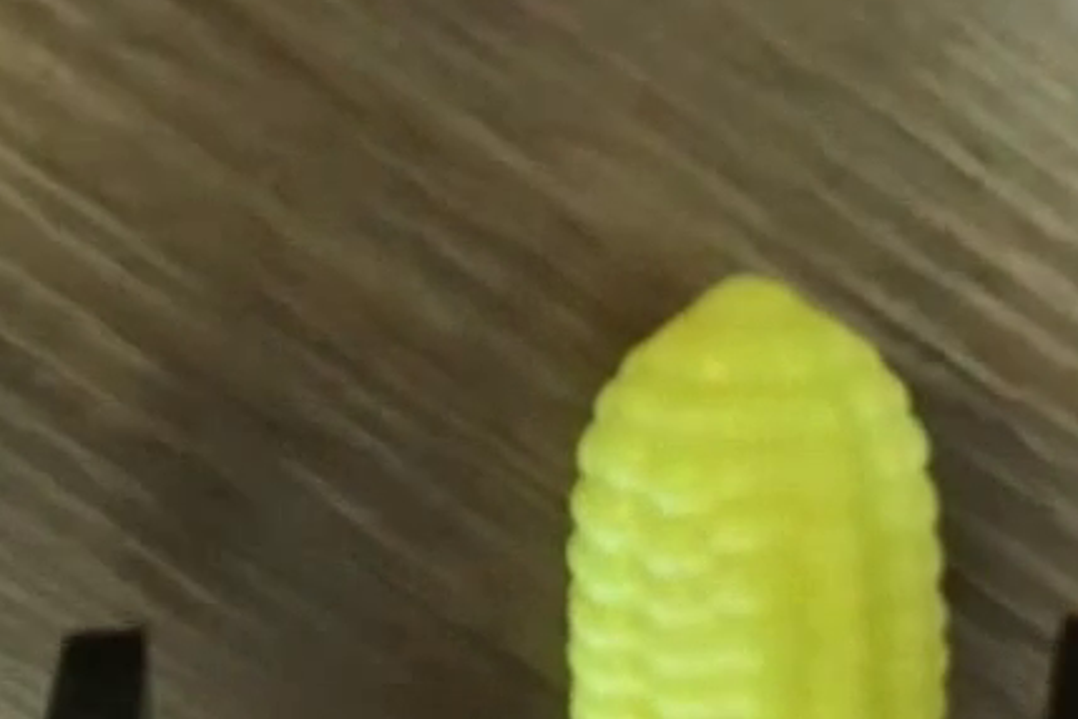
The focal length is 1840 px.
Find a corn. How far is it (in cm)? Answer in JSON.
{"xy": [762, 717], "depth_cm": 14.4}
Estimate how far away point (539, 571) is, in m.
0.171
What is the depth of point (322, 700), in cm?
17.7
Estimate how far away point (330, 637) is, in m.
0.174
